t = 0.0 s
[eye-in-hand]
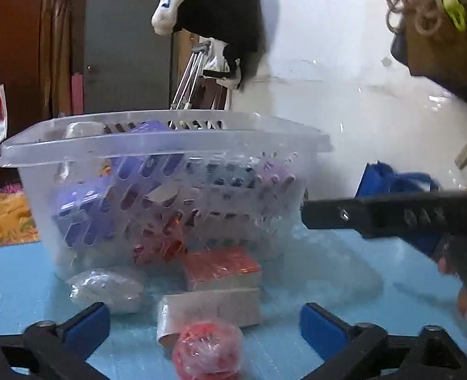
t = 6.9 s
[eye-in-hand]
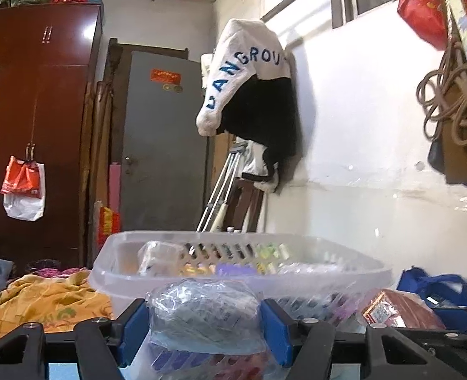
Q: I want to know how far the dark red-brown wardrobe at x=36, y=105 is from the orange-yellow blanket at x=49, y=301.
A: 171.9cm
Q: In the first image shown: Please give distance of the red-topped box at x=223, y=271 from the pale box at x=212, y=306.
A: 4.7cm
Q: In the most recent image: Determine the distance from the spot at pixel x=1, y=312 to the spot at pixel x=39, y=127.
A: 164.0cm
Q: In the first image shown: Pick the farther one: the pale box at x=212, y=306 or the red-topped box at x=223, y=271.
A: the red-topped box
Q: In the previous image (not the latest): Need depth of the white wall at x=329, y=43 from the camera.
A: 93.1cm
